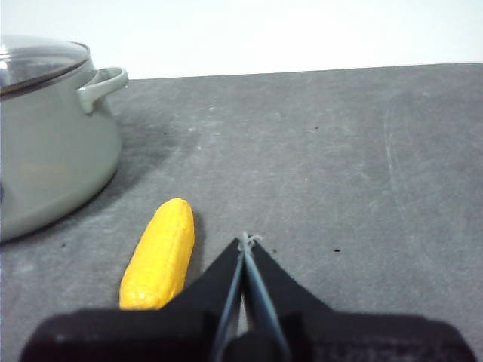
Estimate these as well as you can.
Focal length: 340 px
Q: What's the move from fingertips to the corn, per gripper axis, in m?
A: Left by 0.063 meters; down by 0.073 meters; forward by 0.081 meters
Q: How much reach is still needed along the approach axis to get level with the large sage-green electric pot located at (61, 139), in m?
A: 0.182 meters
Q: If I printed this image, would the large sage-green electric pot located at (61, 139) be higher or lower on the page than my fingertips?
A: Higher
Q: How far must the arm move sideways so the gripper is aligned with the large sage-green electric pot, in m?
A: Left by 0.165 meters
